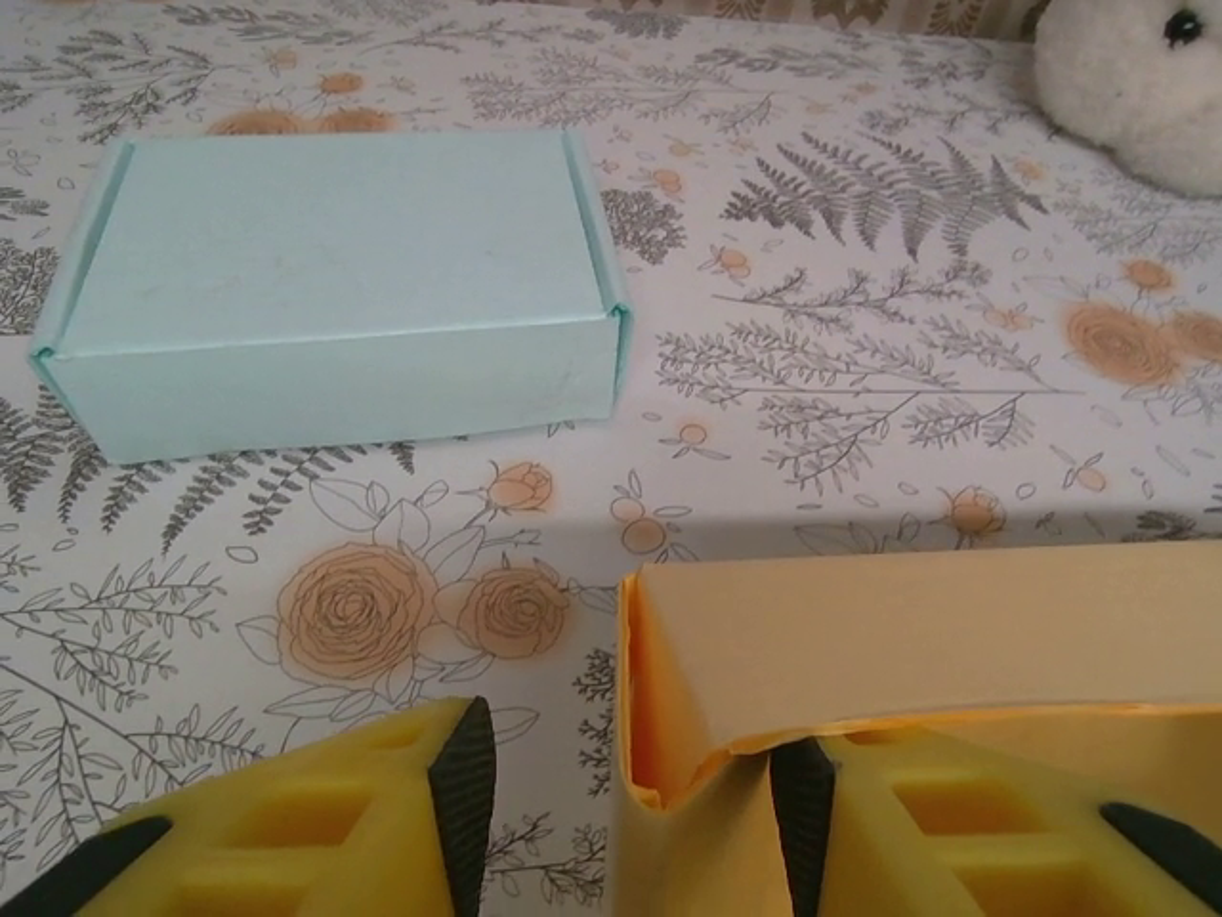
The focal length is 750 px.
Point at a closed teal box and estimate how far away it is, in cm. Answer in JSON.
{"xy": [327, 287], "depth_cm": 20.5}
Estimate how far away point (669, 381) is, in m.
0.253
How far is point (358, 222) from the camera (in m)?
0.223
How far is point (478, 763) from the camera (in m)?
0.086
